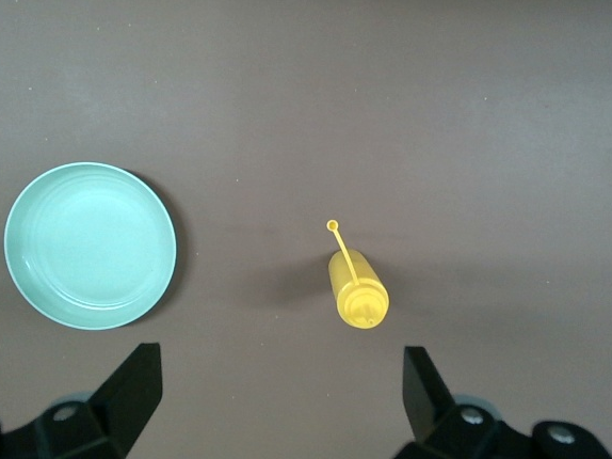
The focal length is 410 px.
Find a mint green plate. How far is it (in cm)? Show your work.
Location: (91, 248)
Opposite edges: (4, 246), (175, 246)
Span in the image = 175 - 4 = 171 px
Actual span ≈ 19.7 cm
Depth = focal length · actual span / span in the image = 410 · 19.7 / 171 = 47.2 cm
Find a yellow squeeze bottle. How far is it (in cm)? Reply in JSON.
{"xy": [360, 296], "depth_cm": 36.4}
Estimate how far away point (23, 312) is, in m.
0.508
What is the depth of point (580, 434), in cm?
9.4
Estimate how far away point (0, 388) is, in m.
0.516
